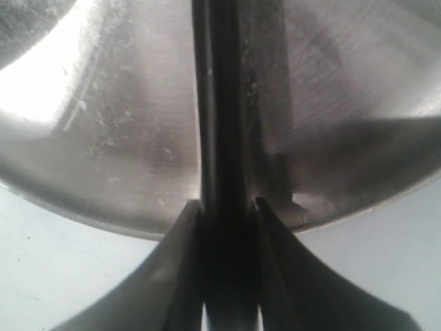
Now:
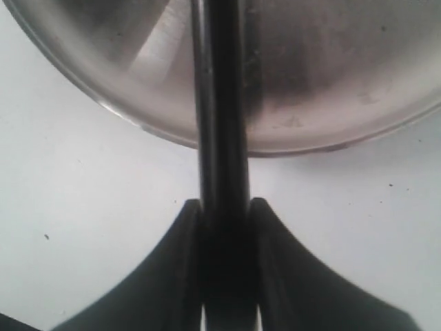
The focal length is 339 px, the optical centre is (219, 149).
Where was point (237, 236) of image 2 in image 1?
moved
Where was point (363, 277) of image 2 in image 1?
out of view
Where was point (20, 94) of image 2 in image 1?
out of view
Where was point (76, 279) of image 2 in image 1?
out of view
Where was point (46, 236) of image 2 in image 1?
out of view
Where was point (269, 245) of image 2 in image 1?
on the gripper
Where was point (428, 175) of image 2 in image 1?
hidden
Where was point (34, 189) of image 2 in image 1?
out of view
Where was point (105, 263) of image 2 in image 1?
out of view
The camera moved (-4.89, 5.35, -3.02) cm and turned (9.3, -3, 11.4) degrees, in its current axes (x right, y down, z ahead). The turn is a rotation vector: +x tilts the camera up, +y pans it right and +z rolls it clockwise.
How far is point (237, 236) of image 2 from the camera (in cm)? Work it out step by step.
Same point in image 1: it moved, so can't triangulate
Depth by eye ≈ 10.3 cm
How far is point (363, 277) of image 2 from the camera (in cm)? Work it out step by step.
Same point in image 1: out of view, so can't triangulate
Depth by eye ≈ 19.1 cm
